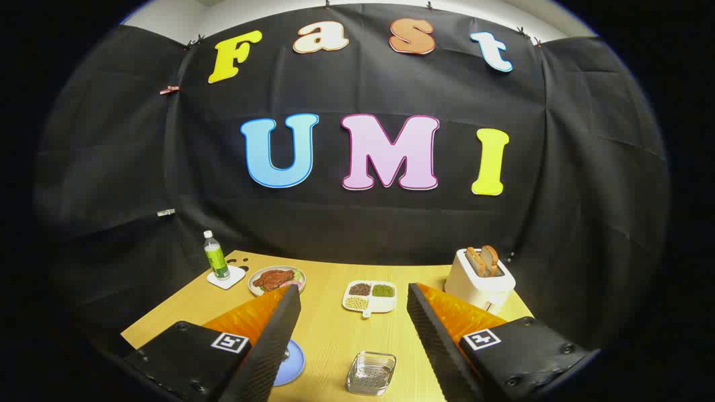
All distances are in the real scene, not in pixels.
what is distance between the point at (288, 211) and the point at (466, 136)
79.9 centimeters.
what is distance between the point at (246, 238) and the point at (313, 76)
87.3 centimeters.
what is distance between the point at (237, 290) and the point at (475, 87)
126.6 centimeters.
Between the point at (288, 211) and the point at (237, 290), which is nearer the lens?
The point at (237, 290).
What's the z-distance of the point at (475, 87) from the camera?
69.6 centimeters.
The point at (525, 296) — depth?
72.6 centimeters.
